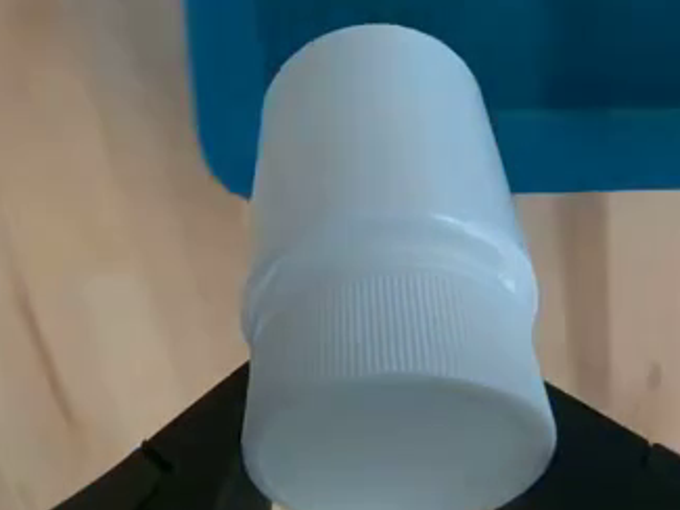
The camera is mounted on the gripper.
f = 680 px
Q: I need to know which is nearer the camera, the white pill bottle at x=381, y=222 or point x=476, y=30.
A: white pill bottle at x=381, y=222
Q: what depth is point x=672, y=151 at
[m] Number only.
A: 0.242
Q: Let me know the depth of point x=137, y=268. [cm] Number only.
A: 25.9
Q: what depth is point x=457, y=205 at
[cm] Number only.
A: 8.6
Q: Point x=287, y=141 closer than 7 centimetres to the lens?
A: No.
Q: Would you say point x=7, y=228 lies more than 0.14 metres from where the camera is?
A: Yes.
